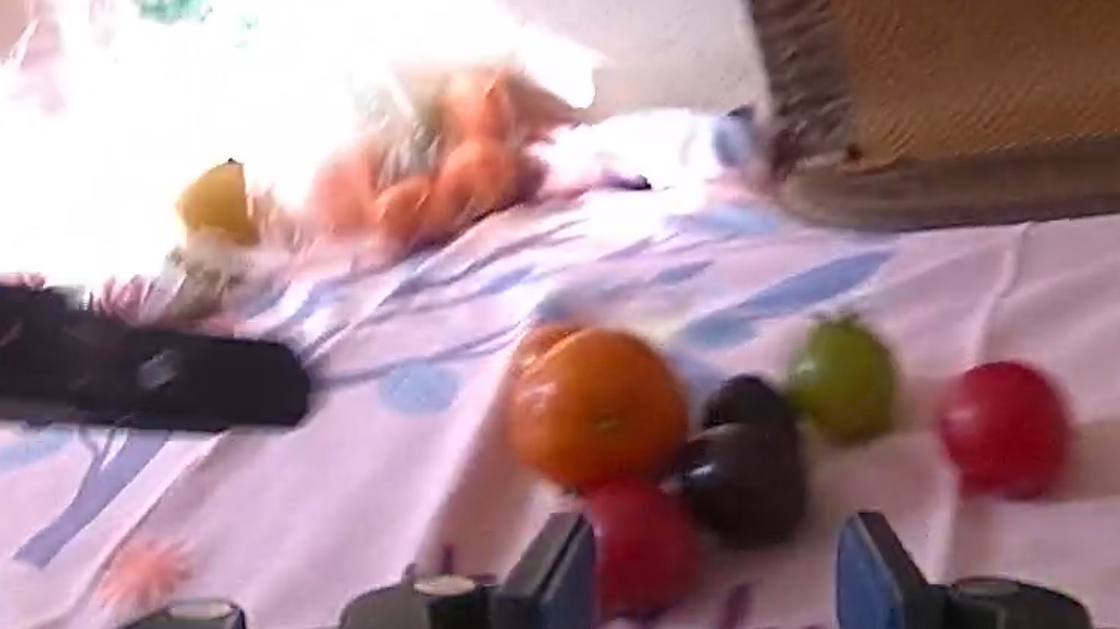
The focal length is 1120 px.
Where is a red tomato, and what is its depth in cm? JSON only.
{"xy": [1004, 427], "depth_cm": 23.1}
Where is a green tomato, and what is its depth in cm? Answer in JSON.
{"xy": [838, 379], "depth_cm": 26.7}
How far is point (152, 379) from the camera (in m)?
0.163
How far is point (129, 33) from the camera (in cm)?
50.1
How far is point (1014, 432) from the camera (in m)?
0.230
